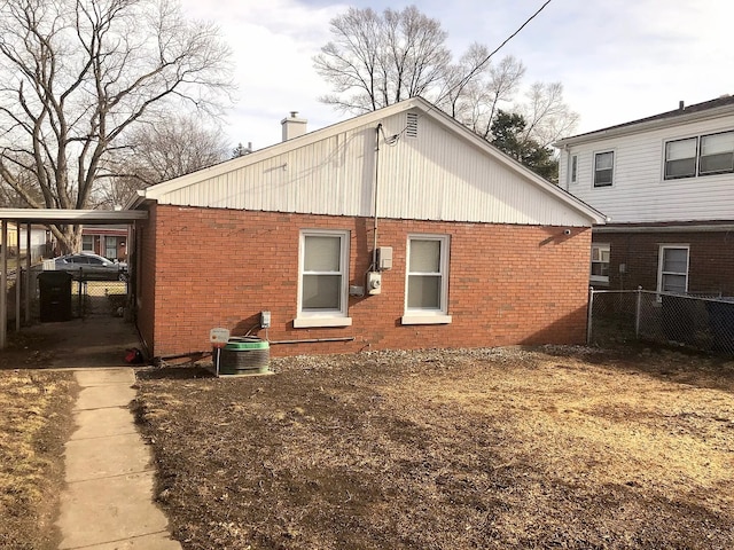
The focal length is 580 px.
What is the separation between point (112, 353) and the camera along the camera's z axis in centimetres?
1074

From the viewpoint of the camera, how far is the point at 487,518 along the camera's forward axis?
4.47 metres

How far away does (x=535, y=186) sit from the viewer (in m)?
11.9

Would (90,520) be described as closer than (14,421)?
Yes

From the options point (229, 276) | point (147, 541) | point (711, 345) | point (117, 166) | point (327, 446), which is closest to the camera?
point (147, 541)

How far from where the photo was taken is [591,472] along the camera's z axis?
543cm

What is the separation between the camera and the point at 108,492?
482 centimetres

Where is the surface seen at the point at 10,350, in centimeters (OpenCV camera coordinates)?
(-674, 142, 1095)

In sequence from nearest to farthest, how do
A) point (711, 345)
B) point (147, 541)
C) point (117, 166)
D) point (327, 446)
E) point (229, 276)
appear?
1. point (147, 541)
2. point (327, 446)
3. point (229, 276)
4. point (711, 345)
5. point (117, 166)

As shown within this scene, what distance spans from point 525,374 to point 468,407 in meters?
2.64

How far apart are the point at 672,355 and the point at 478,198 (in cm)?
508

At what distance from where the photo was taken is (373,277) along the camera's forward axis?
1041cm

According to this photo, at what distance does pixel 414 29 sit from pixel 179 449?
144 feet

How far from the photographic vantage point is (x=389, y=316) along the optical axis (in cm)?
1094

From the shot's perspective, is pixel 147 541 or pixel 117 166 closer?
pixel 147 541

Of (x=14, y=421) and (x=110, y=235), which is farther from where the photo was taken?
(x=110, y=235)

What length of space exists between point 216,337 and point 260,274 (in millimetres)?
1556

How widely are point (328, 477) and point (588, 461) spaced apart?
8.54ft

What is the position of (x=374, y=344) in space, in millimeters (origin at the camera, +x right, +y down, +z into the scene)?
(140, 1304, 10883)

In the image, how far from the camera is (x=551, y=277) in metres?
12.3

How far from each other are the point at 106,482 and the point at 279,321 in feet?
17.3

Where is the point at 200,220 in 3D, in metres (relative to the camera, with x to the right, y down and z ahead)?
(-2.73, -0.89, 9.48)

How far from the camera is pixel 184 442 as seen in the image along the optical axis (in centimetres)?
592
